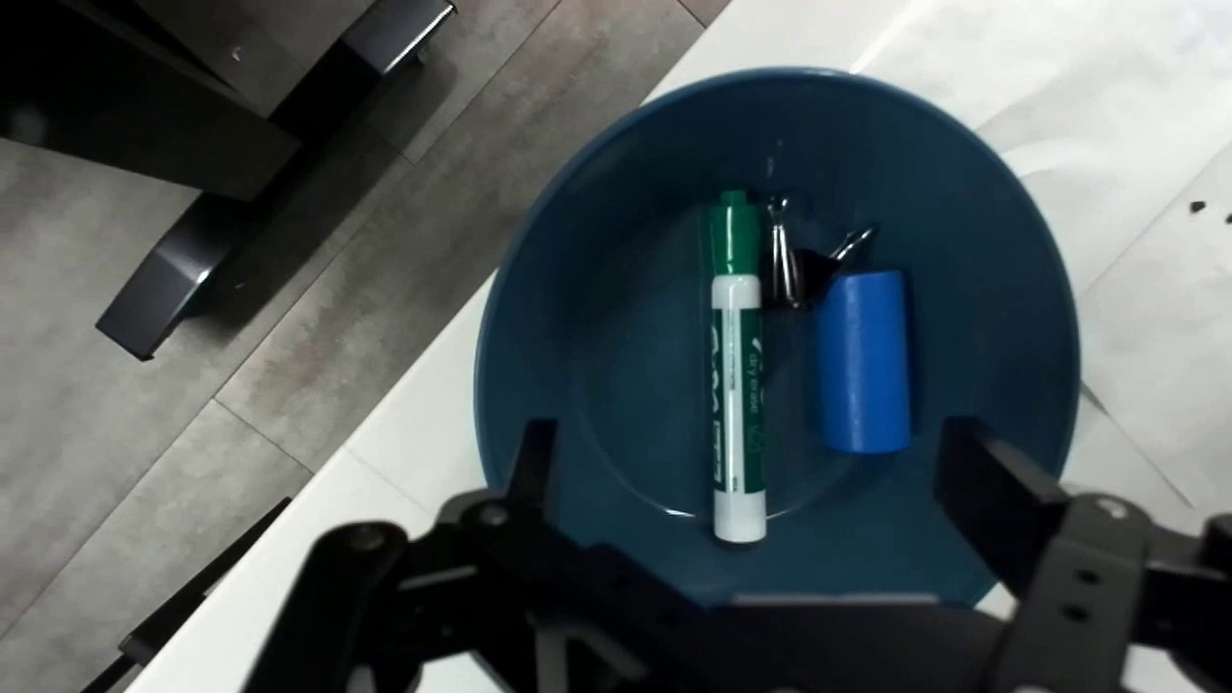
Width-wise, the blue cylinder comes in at 29 millimeters.
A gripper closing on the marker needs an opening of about 17 millimeters.
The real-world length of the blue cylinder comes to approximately 60 millimeters.
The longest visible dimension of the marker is 120 millimeters.
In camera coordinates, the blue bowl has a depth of 250 millimeters.
